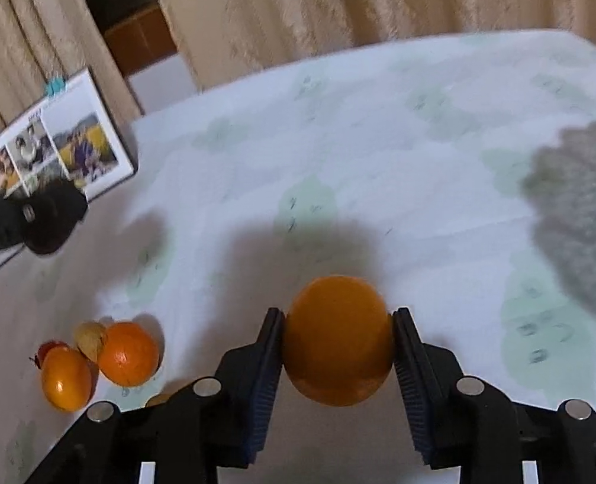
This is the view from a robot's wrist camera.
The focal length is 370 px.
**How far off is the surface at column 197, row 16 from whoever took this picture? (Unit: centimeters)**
About 54.1 cm.

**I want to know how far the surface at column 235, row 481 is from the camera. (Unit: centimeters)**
About 13.7 cm.

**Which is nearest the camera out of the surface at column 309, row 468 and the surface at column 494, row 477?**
The surface at column 494, row 477.

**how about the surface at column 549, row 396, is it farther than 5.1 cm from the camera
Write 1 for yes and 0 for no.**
1

